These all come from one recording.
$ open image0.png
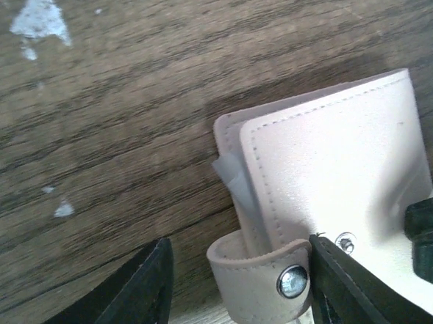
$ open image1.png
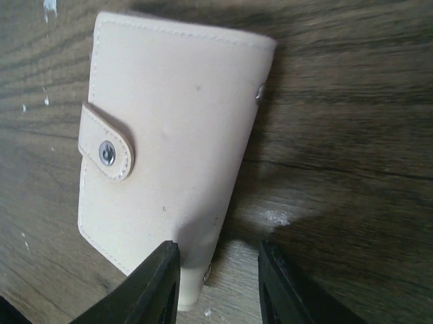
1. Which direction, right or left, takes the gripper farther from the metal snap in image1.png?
Right.
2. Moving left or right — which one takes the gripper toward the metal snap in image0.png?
Right.
